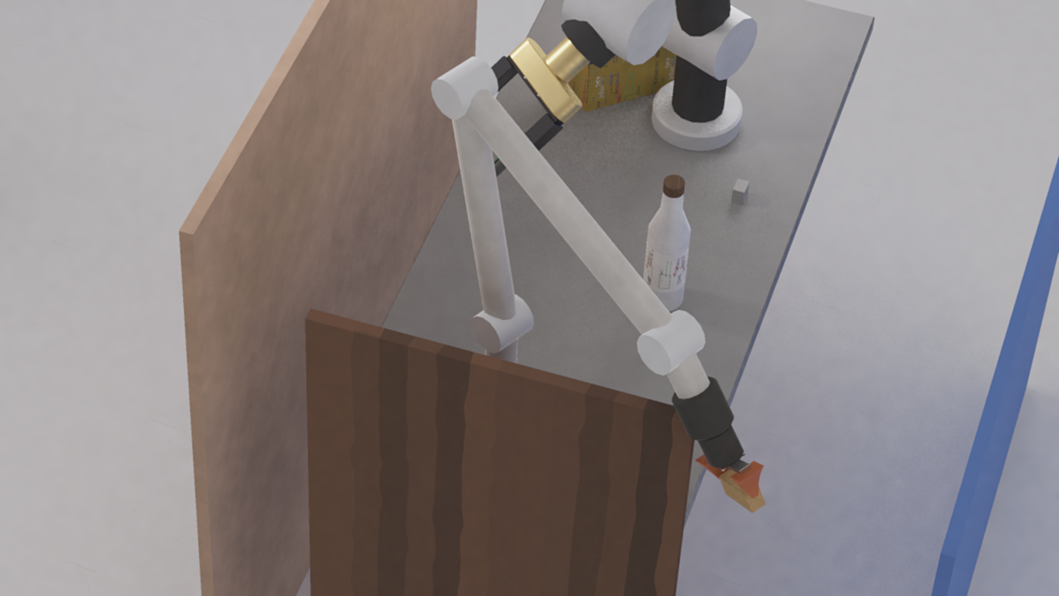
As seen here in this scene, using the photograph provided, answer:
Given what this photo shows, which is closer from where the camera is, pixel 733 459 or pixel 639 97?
pixel 733 459

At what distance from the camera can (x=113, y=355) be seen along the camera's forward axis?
17.150ft

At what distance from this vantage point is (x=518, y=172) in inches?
148.41

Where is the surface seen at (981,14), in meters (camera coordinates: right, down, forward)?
(0.903, -0.566, 5.962)

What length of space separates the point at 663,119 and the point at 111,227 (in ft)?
4.371

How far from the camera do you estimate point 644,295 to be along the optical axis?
372.6cm

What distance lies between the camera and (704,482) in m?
5.079

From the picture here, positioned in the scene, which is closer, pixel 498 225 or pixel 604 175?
pixel 498 225

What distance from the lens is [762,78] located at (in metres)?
4.667

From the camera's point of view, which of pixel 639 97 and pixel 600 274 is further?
pixel 639 97

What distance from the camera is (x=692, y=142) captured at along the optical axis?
4.529 meters

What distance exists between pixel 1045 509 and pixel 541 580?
128.2 centimetres

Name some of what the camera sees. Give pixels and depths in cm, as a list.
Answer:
- block [740, 192]: 444.9 cm

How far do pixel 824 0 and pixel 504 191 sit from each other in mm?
1690

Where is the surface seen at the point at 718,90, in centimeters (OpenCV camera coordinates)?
(28.6, -31.3, 450.2)

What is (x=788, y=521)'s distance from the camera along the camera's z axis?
5.026m

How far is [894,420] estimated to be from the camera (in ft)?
17.042

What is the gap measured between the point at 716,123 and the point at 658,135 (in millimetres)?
93
